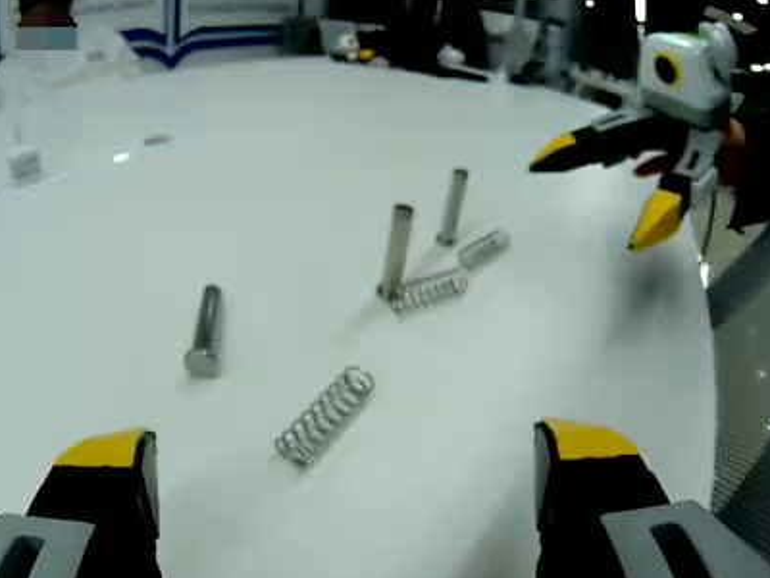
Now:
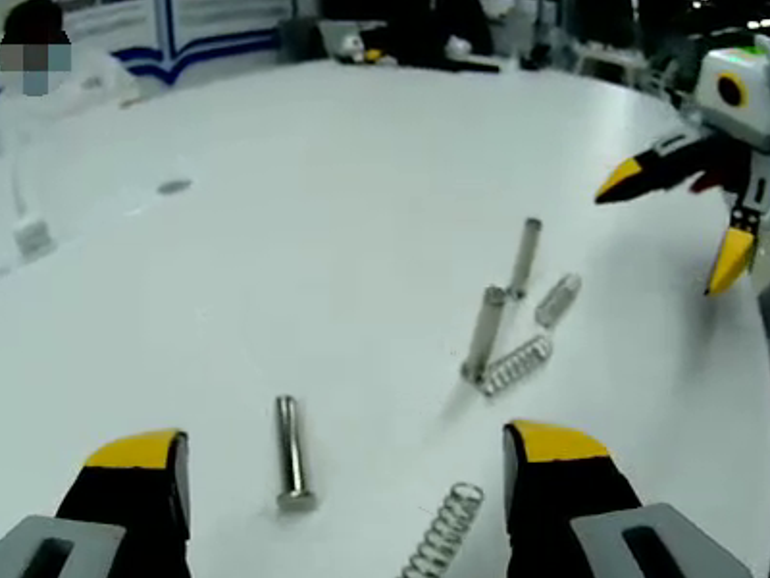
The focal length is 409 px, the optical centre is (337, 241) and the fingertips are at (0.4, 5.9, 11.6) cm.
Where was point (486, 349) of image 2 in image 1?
[398, 268]
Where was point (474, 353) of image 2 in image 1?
[388, 273]
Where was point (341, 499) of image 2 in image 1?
[242, 372]
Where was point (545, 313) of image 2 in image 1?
[469, 256]
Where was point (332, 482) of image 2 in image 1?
[237, 357]
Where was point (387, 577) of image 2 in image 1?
[268, 442]
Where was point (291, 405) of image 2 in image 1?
[217, 295]
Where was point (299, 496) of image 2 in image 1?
[204, 358]
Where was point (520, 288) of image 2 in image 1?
[450, 236]
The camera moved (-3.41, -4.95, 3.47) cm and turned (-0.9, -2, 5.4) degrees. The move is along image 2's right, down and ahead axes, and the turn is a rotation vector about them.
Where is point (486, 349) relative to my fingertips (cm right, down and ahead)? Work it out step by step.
Same point in image 1: (398, 268)
Lens distortion: too large to triangulate
Depth ≈ 19.6 cm
Right of the camera ≈ 7.7 cm
Down from the camera ≈ 5.6 cm
From the fingertips = (right, down, depth) − fingertips = (7.7, 5.6, 19.6) − (0.4, 5.9, 11.6) = (7.3, -0.3, 8.0) cm
If I closed now, would that point be between the fingertips? no
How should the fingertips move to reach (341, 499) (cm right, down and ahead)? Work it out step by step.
Same point in image 1: (242, 372)
Lens distortion: too large to triangulate
Depth ≈ 15.3 cm
Right of the camera ≈ 0.2 cm
Down from the camera ≈ 11.3 cm
From the fingertips = (right, down, depth) − fingertips = (0.2, 11.3, 15.3) − (0.4, 5.9, 11.6) = (-0.2, 5.4, 3.7) cm
If I closed now, would that point be between the fingertips? no
